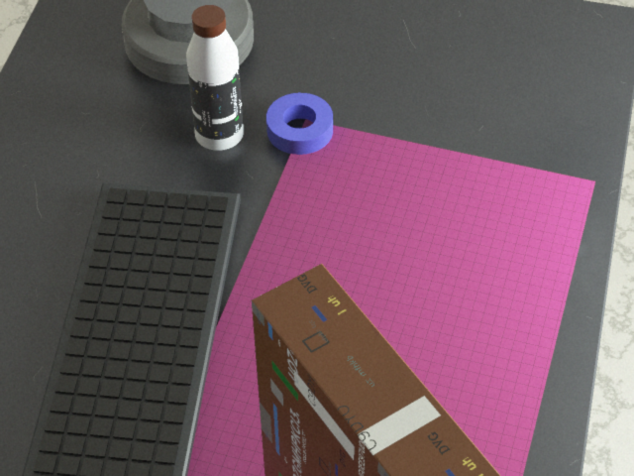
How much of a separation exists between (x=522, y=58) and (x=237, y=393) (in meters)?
0.49

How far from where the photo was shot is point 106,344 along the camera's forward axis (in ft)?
4.05

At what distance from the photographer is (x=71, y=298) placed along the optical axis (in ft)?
4.17

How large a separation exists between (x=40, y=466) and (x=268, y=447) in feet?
0.70

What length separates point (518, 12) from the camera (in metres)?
1.52

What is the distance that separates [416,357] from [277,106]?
308 mm

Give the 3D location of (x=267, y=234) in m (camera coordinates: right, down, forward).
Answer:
(-0.045, -0.003, 1.331)

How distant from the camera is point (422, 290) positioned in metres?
1.29

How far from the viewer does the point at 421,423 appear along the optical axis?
34.41 inches

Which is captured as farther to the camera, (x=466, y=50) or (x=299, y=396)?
(x=466, y=50)

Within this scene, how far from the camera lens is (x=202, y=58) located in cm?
131.4

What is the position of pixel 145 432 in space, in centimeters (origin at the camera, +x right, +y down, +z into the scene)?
(-14.0, 15.8, 117.9)

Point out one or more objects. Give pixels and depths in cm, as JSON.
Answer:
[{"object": "bottle", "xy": [214, 80], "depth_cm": 132.8}]

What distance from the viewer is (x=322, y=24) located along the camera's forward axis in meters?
1.51

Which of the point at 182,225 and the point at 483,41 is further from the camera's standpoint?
the point at 483,41

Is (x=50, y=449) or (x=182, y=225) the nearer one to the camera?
(x=50, y=449)

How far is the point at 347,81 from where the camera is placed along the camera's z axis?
1.46 metres

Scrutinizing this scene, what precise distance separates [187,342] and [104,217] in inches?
6.45
